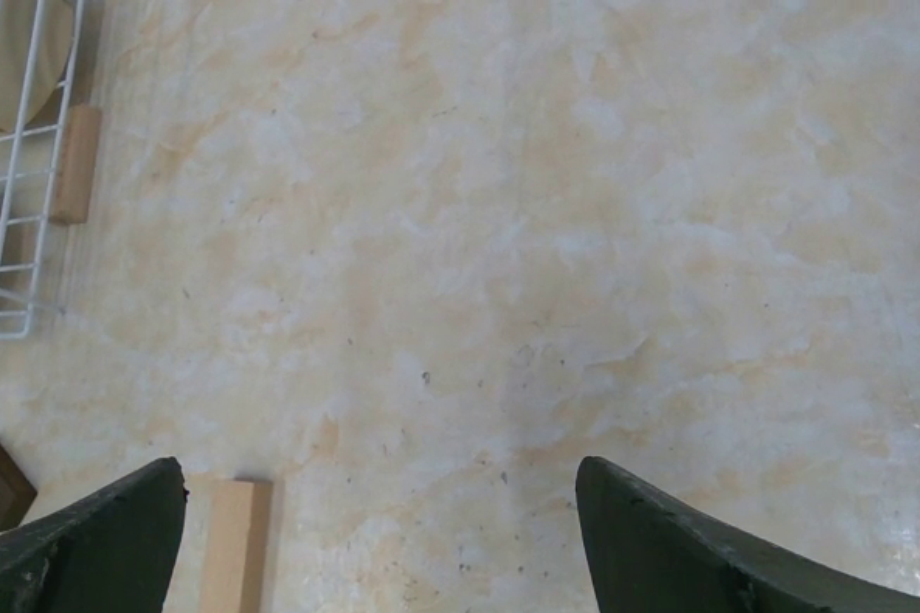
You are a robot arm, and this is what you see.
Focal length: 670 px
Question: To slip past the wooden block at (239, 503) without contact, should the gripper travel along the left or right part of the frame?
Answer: right

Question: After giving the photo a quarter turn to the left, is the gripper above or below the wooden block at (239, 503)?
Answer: above

